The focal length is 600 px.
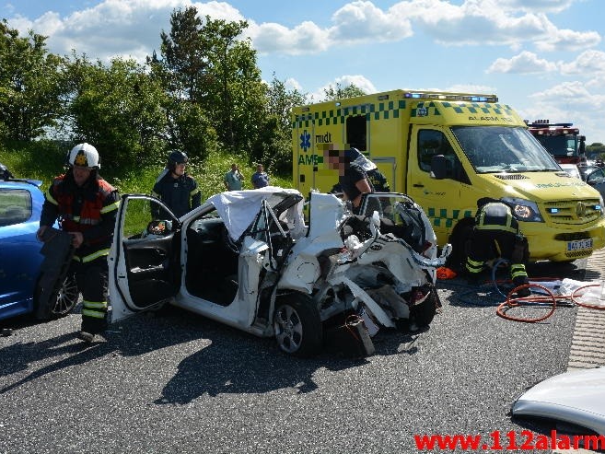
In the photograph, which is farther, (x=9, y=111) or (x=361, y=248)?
(x=9, y=111)

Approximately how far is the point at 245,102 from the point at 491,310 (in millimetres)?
21236

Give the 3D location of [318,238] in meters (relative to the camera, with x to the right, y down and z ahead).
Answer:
(0.13, 0.10, 5.14)

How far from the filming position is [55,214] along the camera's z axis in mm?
5651

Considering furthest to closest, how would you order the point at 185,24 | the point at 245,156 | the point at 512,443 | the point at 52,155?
the point at 185,24 → the point at 245,156 → the point at 52,155 → the point at 512,443

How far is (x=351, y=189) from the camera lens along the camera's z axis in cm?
693

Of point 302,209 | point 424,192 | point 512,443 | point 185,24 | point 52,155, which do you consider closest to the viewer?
point 512,443

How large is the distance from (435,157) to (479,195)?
87 centimetres

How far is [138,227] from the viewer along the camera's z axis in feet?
43.3

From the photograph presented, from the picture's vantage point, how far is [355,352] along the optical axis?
512 cm

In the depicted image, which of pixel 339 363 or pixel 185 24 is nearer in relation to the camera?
pixel 339 363

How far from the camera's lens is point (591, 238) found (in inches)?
332

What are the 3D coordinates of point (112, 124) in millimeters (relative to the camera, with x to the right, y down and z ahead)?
(-5544, -2988, 17652)

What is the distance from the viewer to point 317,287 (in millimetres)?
5327

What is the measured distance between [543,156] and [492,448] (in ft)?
22.7

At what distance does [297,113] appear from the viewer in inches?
491

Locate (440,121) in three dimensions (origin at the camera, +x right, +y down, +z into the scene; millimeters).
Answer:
(2116, -1622, 9211)

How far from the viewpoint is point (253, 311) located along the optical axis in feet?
17.9

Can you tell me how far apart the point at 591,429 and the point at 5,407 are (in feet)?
12.8

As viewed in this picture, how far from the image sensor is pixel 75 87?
60.2 ft

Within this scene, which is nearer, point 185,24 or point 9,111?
point 9,111

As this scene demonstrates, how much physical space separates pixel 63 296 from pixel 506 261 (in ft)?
17.8

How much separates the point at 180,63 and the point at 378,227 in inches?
1473
